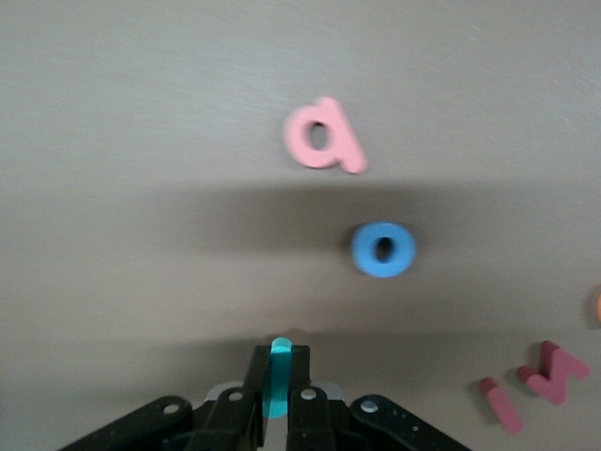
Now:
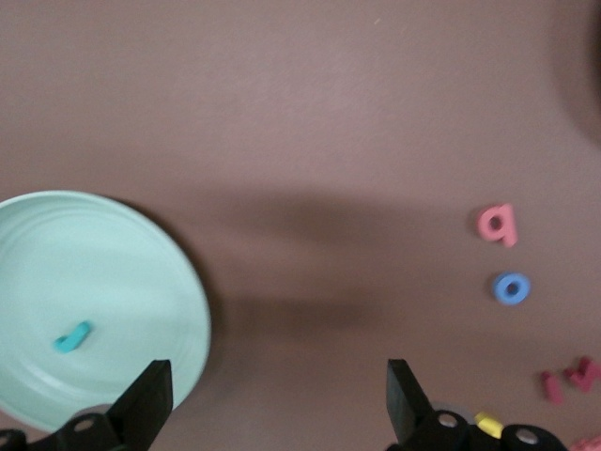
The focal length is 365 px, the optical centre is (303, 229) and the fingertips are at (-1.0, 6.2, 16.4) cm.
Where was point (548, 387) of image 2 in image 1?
[494, 403]
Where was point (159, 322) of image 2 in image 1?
out of view
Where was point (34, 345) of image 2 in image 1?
out of view
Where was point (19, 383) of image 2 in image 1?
out of view
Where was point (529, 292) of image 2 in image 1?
[418, 252]
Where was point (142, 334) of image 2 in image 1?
out of view
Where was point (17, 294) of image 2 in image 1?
out of view
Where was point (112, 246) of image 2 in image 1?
out of view
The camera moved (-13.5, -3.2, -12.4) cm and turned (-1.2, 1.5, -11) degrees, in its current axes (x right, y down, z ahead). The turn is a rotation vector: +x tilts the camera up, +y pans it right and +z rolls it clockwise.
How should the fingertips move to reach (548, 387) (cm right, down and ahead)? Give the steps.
In image 1: (494, 403)
Lens distortion: small
With the camera's turn undone = (494, 403) rotated by (1.2, -1.5, 11) degrees = (445, 423)
Shift in x = 445 − 548 = -103 px
Pixels from centre = 445 − 303 = 142 px
Depth = (focal length × move right − pixels from centre × move ahead) ÷ shift = (365 × (-13.5) − 142 × (-12.4)) ÷ (-103) = (-4927.5 − (-1760.8)) ÷ (-103) = -3166.7 ÷ (-103) = 30.7 cm
Right of the camera ≈ 20.9 cm
Down from the camera ≈ 13.5 cm
Offset = (right, down, depth) − fingertips = (20.9, 13.5, 30.7) − (-1.0, 6.2, 16.4) = (21.9, 7.3, 14.3) cm
Between the fingers? no
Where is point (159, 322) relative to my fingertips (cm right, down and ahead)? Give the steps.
In image 1: out of view, so can't triangulate
Depth ≈ 28.9 cm
Right of the camera = (x − centre x) × depth ÷ focal length = (159 − 303) × 28.9 ÷ 365 = -11.4 cm
Down from the camera = (y − centre y) × depth ÷ focal length = (322 − 229) × 28.9 ÷ 365 = 7.4 cm
Offset = (right, down, depth) − fingertips = (-11.4, 7.4, 28.9) − (-1.0, 6.2, 16.4) = (-10.4, 1.2, 12.5) cm
Between the fingers? no
